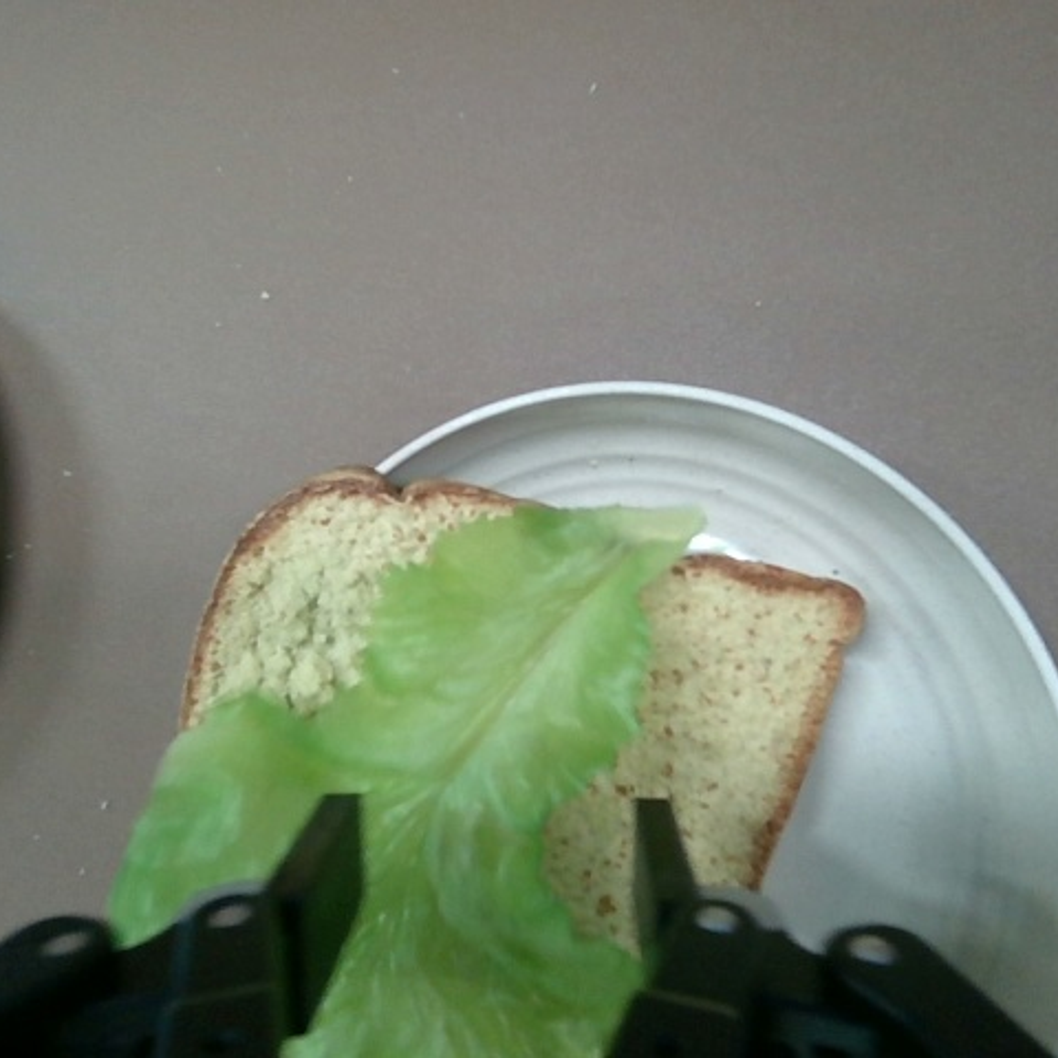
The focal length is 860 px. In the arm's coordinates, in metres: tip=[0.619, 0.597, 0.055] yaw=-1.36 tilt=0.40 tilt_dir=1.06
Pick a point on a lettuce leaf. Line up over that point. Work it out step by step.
Lettuce leaf: pixel (494, 695)
Spot straight below the gripper: (506, 838)
Error right in the picture ≈ -0.003 m
Error up in the picture ≈ 0.028 m
Picture right, in the arm's axes = (cos(yaw), sin(yaw)) = (cos(-1.36), sin(-1.36)) = (0.209, -0.978)
Picture up, in the arm's axes = (-sin(yaw), cos(yaw)) = (0.978, 0.209)
Move = error right × picture right + error up × picture up = -0.003 × (0.209, -0.978) + 0.028 × (0.978, 0.209) = (0.027, 0.009) m
Target = tip + move = (0.619, 0.597) + (0.027, 0.009) = (0.646, 0.606) m
Distance to move = √(0.027² + 0.009²) = 0.028 m
Lined up to begin with (within 0.02 m)? 0.028 ≥ 0.02, so no
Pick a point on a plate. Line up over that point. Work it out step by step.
Plate: pixel (944, 821)
Spot straight below the gripper: (506, 838)
Error right in the picture ≈ 0.085 m
Error up in the picture ≈ -0.002 m
Picture right, in the arm's axes = (cos(yaw), sin(yaw)) = (cos(-1.36), sin(-1.36)) = (0.209, -0.978)
Picture up, in the arm's axes = (-sin(yaw), cos(yaw)) = (0.978, 0.209)
Move = error right × picture right + error up × picture up = 0.085 × (0.209, -0.978) + (-0.002) × (0.978, 0.209) = (0.016, -0.084) m
Target = tip + move = (0.619, 0.597) + (0.016, -0.084) = (0.635, 0.513) m
Distance to move = √(0.016² + (-0.084)²) = 0.086 m
Lined up to begin with (within 0.02 m)? 0.086 ≥ 0.02, so no
